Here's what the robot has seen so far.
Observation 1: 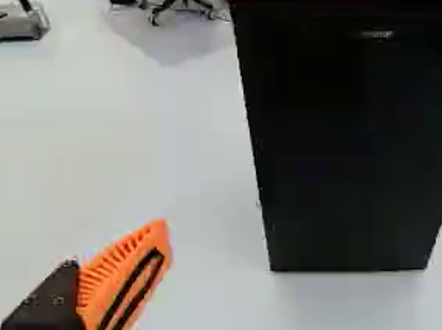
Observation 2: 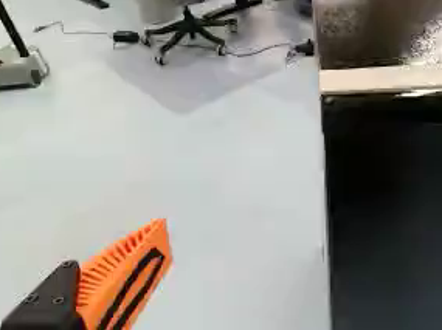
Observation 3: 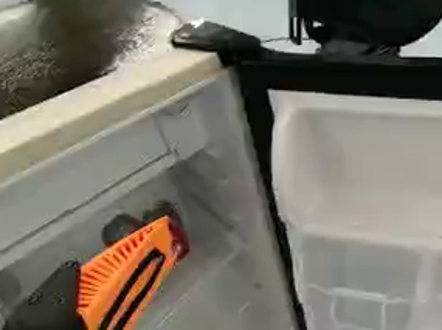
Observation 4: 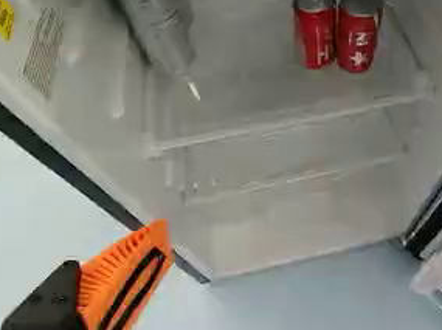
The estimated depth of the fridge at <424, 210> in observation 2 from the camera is 43 centimeters.
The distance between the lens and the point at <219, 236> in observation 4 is 79 centimeters.
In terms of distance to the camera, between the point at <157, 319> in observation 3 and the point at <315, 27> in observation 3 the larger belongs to the point at <315, 27> in observation 3.
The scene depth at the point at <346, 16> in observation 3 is 123 centimeters.
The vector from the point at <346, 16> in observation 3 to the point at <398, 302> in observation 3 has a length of 109 centimeters.
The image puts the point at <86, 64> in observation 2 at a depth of 273 centimeters.
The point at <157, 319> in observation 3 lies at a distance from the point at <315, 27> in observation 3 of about 115 centimeters.
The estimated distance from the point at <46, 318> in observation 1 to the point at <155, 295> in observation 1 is 107 centimeters.
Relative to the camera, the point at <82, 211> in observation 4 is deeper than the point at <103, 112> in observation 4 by 56 centimeters.
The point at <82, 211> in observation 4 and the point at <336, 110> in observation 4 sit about 70 centimeters from each other.
